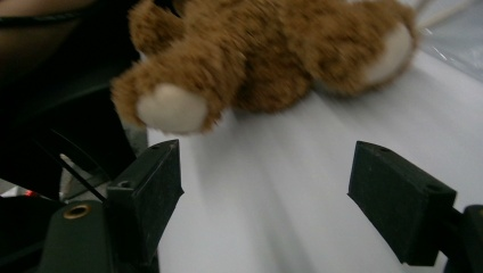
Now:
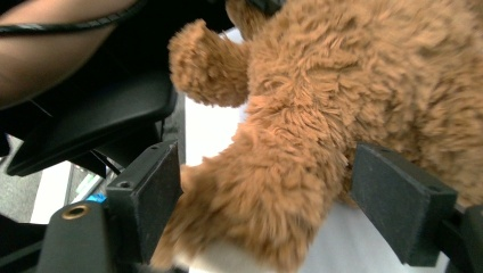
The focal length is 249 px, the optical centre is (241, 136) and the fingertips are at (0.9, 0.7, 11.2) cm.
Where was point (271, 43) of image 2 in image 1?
[197, 2]
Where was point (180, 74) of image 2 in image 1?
[137, 34]
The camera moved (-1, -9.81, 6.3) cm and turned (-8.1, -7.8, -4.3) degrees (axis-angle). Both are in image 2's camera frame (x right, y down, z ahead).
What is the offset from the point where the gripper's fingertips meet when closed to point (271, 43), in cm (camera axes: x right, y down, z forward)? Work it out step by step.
Same point in image 1: (197, 2)
Lens distortion: small
With the camera's turn undone = (197, 2) rotated by (8.1, 7.8, 4.3) degrees = (241, -47)
Shift in y = -47 - 43 = -90 px
Pixels from centre = -47 - 136 = -183 px
Depth = (focal length * move down - pixels from centre * move ahead) / shift = (249 * (-9.81) - (-183) * 6.3) / (-90) = (-2442.69 - (-1152.9)) / (-90) = -1289.79 / (-90) = 14.3 cm
Right of the camera = (x - centre x) * depth / focal length = (271 - 241) * 14.3 / 249 = 1.7 cm
Down from the camera = (y - centre y) * depth / focal length = (43 - 136) * 14.3 / 249 = -5.3 cm
Offset = (right, down, depth) - fingertips = (1.7, -5.3, 14.3) - (0.9, 0.7, 11.2) = (0.8, -6.0, 3.1) cm
Would the fingertips close on that exact spot? no
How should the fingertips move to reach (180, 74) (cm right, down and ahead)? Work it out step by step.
Same point in image 1: (137, 34)
Lens distortion: small
With the camera's turn undone = (137, 34) rotated by (8.1, 7.8, 4.3) degrees = (178, -11)
Shift in y = -11 - 74 = -85 px
Pixels from centre = -11 - 136 = -147 px
Depth = (focal length * move down - pixels from centre * move ahead) / shift = (249 * (-9.81) - (-147) * 6.3) / (-85) = (-2442.69 - (-926.1)) / (-85) = -1516.59 / (-85) = 17.8 cm
Right of the camera = (x - centre x) * depth / focal length = (180 - 241) * 17.8 / 249 = -4.4 cm
Down from the camera = (y - centre y) * depth / focal length = (74 - 136) * 17.8 / 249 = -4.4 cm
Offset = (right, down, depth) - fingertips = (-4.4, -4.4, 17.8) - (0.9, 0.7, 11.2) = (-5.3, -5.1, 6.6) cm
Would the fingertips close on that exact spot? no
